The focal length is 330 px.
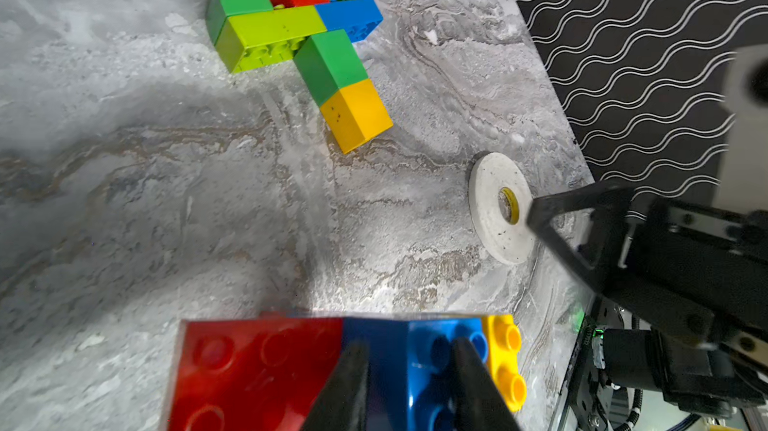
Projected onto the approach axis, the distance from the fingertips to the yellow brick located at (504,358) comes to 1.8 cm.
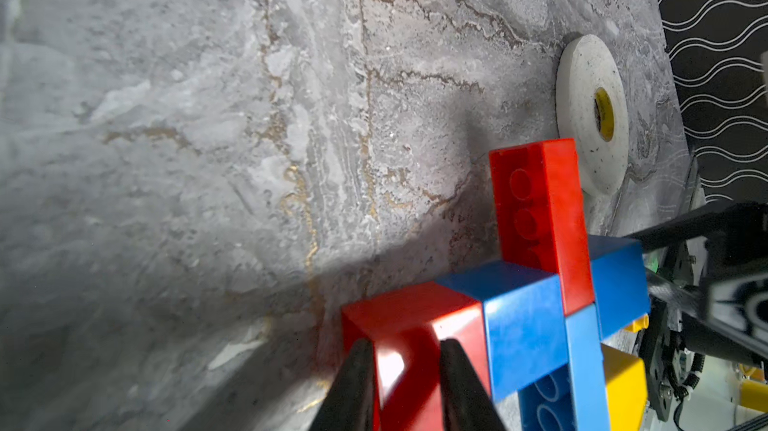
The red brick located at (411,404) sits 1.0 cm from the gripper's fingertips.
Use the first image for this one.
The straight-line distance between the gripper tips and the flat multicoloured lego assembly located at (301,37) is 20.2 cm.
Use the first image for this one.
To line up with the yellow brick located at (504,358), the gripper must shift right.
